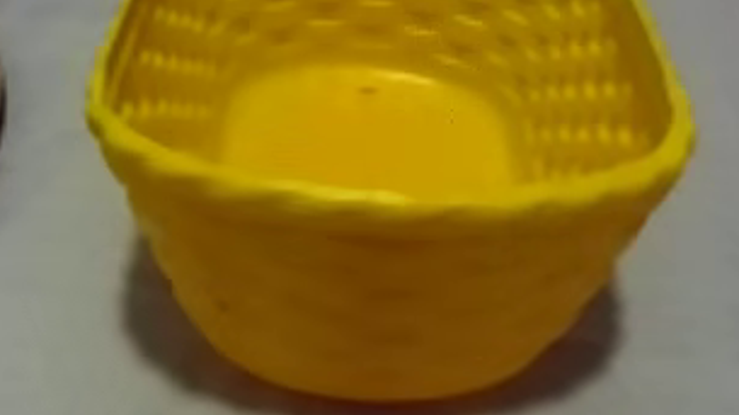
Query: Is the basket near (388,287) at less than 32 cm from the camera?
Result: yes
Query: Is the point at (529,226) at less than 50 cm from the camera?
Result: yes
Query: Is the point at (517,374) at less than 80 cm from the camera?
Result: yes
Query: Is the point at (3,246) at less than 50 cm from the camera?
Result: yes
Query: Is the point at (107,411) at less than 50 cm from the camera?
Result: yes
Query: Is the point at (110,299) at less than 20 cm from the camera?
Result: no
